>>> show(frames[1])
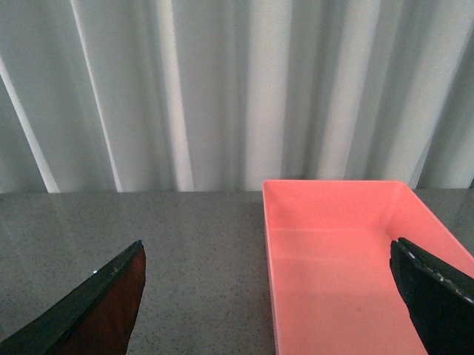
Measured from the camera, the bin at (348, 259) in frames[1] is 19.0 inches away.
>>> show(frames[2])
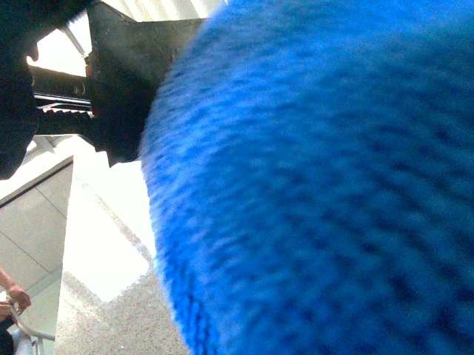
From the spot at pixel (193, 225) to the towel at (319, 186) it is 1.4 inches.
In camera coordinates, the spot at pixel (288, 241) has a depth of 2.4 inches.
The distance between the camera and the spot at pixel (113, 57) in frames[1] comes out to 21.1 inches.
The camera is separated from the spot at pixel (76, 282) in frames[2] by 28.3 inches.
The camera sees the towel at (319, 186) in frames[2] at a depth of 2.4 inches.
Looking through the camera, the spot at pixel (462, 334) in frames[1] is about 2.8 inches away.
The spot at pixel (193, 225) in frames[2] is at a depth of 3.0 inches.
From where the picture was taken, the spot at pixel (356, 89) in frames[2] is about 2.5 inches away.
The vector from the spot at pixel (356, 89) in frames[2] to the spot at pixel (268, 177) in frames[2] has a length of 1.1 inches.
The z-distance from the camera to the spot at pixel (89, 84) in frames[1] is 21.6 inches.
